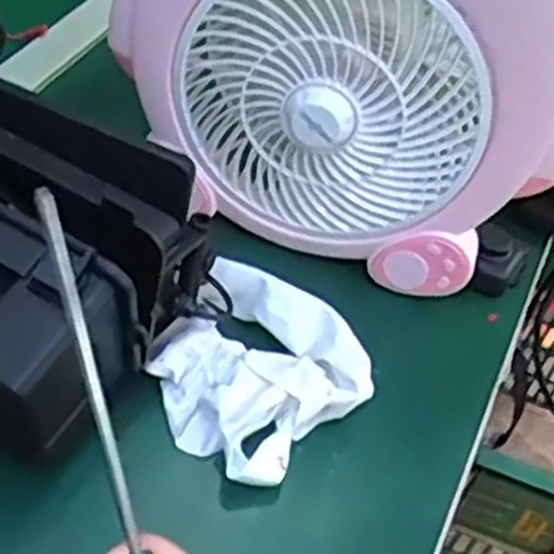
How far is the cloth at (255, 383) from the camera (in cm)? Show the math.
Opposite edges: (209, 269), (374, 390)
Real size: about 12.1 cm
Size in pixels = sqrt((374 - 209)^2 + (390 - 269)^2) = 205 px
Focal length: about 860 px
Distance = focal length * real size / size in pixels = 860 * 12.1 / 205 = 50.8 cm
